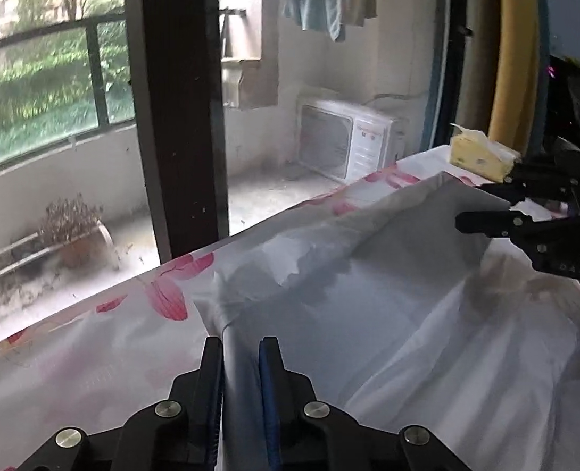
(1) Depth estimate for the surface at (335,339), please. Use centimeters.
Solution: Approx. 17.9 cm
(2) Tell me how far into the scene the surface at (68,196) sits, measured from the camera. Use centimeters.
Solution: Approx. 129.8 cm
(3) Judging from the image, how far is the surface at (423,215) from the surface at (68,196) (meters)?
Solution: Approx. 1.569 m
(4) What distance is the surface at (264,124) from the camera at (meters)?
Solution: Approx. 2.049 m
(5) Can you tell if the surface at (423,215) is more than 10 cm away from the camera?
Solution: Yes
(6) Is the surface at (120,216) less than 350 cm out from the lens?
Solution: Yes
